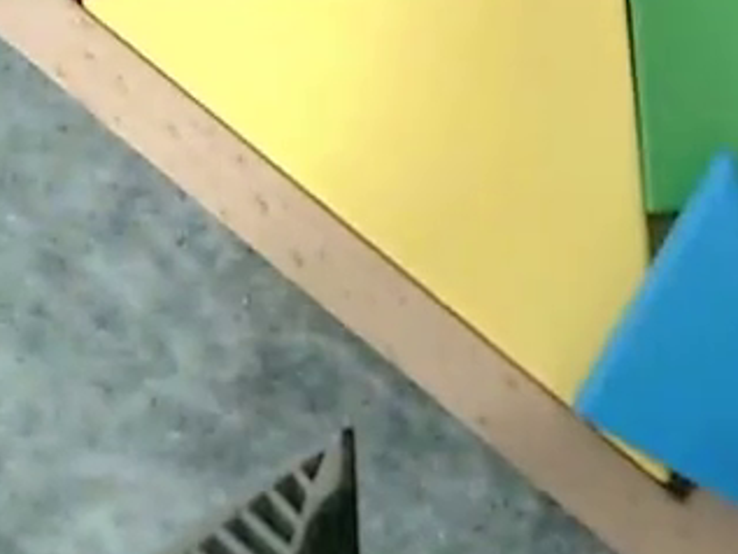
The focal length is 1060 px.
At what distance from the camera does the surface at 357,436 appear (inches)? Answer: 5.2
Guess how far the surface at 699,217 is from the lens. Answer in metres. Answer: 0.108
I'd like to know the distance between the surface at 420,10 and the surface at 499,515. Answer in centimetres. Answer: 6.1
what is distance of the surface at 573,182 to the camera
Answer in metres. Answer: 0.118
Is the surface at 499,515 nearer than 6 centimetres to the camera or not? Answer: no
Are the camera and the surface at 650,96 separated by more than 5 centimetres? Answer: yes
